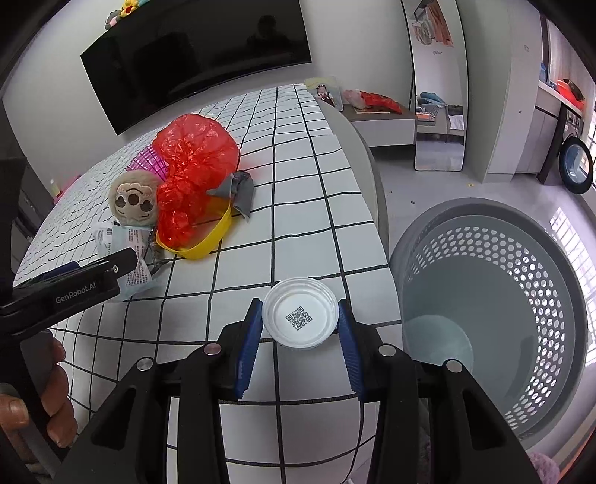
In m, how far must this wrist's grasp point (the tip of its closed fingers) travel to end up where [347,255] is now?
0.054

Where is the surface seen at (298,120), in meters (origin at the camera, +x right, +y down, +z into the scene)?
(-0.002, -0.210, 0.319)

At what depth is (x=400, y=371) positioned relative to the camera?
0.064 meters

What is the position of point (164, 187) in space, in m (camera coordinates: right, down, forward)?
(-0.110, -0.055, 0.158)

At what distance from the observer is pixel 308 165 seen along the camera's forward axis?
23.1 cm

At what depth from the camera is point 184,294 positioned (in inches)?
6.33

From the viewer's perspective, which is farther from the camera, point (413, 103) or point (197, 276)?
point (413, 103)

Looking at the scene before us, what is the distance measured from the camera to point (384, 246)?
0.517ft

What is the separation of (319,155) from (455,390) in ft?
0.809

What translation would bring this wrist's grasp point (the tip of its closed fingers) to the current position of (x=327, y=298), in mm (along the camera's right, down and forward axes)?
(15, -12, -4)

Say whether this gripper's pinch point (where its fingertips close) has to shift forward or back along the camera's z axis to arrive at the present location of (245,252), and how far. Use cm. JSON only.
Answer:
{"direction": "forward", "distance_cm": 4.5}

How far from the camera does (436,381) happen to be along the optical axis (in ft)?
0.204

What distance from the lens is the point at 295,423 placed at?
0.098 meters

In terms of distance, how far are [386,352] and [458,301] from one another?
34.2 cm

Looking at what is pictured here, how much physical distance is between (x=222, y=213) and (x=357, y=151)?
163mm

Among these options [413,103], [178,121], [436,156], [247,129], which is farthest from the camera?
[436,156]

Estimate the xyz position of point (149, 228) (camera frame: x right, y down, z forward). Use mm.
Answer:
(-172, -29, 222)

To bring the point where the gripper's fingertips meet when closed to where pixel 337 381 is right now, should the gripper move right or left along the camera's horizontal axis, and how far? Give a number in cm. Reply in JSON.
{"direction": "right", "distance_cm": 2.0}

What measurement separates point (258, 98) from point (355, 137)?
1.201 feet

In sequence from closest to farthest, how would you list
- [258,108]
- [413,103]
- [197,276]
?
[197,276]
[258,108]
[413,103]

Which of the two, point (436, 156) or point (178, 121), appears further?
point (436, 156)

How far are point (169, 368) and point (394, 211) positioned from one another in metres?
1.250

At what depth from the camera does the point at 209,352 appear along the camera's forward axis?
0.074 meters

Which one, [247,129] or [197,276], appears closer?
[197,276]

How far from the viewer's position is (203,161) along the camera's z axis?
182 mm

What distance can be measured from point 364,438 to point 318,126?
1.149ft

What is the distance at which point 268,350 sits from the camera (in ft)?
0.414
